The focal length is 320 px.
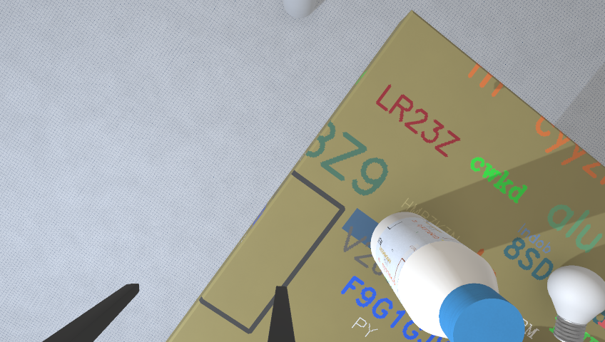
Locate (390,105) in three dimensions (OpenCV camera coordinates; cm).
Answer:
(6.1, -4.5, 22.2)

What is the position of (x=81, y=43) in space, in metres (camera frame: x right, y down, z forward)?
(-0.605, -0.349, 0.871)

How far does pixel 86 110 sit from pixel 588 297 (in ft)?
3.538

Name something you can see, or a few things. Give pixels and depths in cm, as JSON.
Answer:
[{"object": "bulb", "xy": [575, 301], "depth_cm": 21.2}, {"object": "bottle", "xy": [443, 282], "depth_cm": 14.8}]

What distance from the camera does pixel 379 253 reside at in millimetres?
210

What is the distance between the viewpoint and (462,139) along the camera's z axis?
226 mm

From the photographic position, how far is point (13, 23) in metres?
0.860

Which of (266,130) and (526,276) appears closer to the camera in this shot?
(526,276)

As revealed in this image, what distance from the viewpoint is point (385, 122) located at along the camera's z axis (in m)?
0.223

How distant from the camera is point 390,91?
0.723 feet

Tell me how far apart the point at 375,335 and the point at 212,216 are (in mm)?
767

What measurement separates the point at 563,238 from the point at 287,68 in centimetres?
77.5

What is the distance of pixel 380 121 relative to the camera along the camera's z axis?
8.77 inches

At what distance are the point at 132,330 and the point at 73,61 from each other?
80.8 centimetres

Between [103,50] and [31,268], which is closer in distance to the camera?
[103,50]

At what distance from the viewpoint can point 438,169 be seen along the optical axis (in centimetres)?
22.8

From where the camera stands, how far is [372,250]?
0.756 ft

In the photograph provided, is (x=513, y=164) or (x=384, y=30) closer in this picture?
(x=513, y=164)
